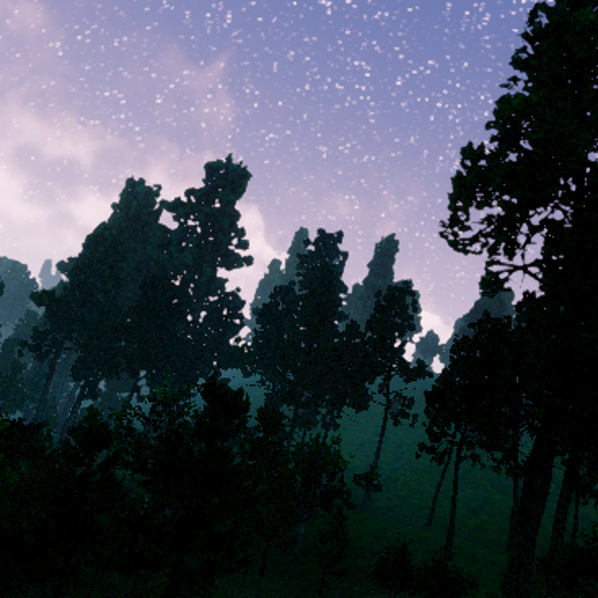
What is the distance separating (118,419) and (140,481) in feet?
106

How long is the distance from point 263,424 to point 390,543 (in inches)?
724

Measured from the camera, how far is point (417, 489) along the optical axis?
7437 cm

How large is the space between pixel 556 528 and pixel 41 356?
76.3 m

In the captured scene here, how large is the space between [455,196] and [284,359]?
4229cm

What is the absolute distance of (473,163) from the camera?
36.8 m

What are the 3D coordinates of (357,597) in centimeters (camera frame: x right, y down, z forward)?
(480, 2393, 4035)

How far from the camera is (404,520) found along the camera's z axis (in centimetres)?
6119

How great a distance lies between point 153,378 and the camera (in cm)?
8135

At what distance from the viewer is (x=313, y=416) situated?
78.9 m

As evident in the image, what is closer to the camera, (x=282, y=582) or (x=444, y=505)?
(x=282, y=582)

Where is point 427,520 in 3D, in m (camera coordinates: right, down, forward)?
(15.98, 27.31, 61.29)

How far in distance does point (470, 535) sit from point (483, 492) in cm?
1437

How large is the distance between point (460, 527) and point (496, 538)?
471 cm

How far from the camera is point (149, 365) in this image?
8248 cm

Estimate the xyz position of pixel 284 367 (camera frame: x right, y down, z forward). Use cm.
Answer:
(-169, 981, 7494)

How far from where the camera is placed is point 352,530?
175 ft

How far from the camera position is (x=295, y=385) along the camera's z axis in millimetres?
79765

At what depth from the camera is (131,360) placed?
79.6 m
